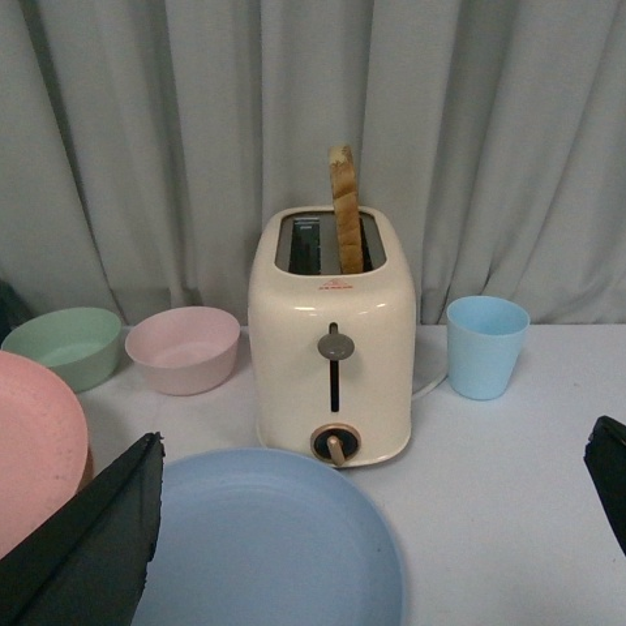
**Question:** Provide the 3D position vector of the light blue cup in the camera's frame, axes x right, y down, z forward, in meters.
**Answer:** (0.157, 0.023, 0.469)

